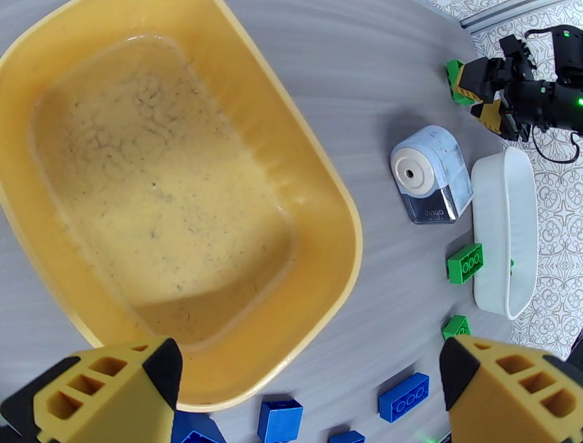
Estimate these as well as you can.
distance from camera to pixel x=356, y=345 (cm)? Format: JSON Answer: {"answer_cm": 26.4}
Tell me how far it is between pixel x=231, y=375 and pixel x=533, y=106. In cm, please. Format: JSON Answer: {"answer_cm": 38.2}
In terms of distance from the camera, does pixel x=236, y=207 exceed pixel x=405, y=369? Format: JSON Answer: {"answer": false}
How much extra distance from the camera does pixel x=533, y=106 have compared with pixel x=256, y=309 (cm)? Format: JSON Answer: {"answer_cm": 4.2}
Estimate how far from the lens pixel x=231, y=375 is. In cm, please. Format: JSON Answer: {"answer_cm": 15.5}
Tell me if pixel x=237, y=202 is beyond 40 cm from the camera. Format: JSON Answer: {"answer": false}
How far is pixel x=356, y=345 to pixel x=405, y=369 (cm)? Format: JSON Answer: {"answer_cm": 9.4}
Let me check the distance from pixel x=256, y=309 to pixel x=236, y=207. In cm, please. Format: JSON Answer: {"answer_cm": 7.3}
